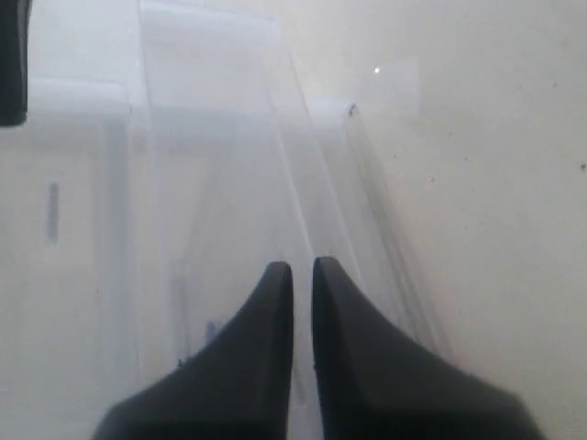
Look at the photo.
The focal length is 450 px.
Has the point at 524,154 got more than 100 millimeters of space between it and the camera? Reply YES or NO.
YES
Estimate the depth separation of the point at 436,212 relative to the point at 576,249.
about 65 millimeters
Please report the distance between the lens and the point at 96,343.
about 219 millimeters
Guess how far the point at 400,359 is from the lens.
about 71 millimeters
